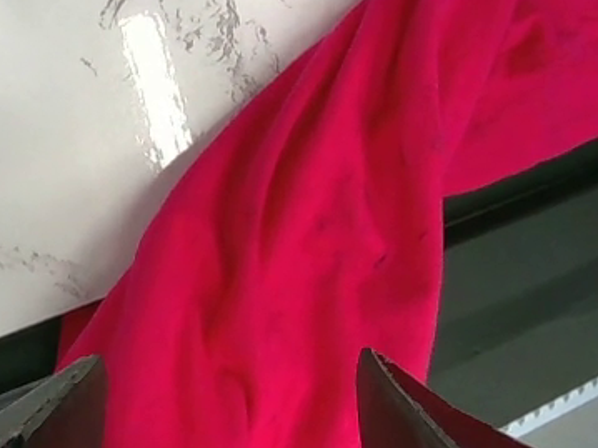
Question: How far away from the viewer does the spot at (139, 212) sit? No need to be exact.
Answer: 23 centimetres or so.

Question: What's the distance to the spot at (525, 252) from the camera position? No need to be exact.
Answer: The depth is 33 centimetres.

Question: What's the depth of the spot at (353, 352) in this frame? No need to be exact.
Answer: 26 centimetres.

